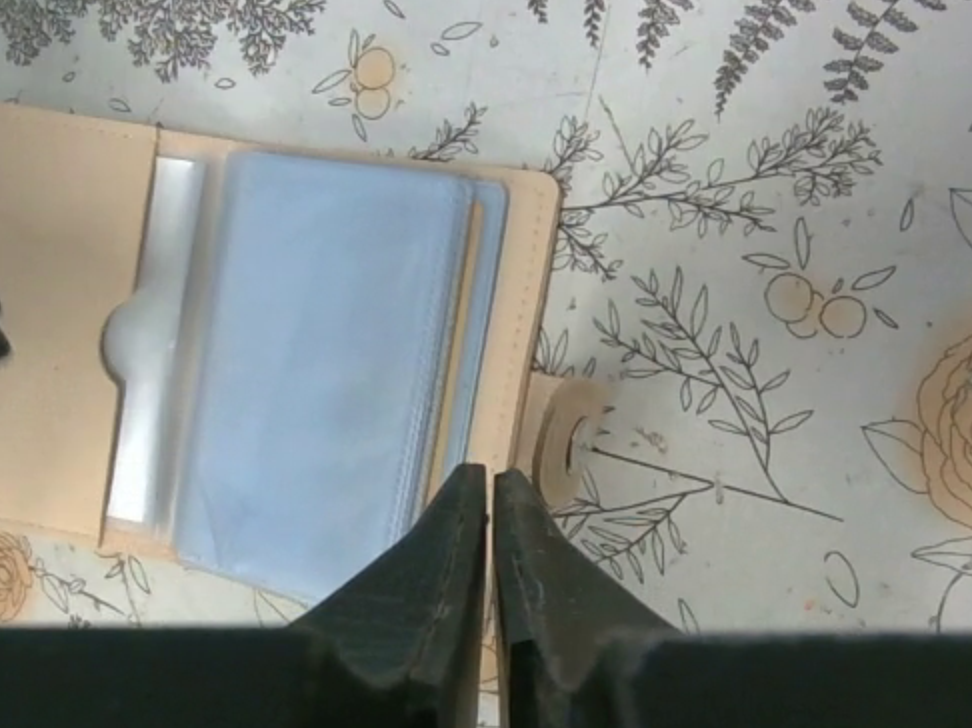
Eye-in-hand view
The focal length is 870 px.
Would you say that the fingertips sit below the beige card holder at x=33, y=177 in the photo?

yes

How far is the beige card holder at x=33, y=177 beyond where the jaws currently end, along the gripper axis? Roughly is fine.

roughly 9 cm

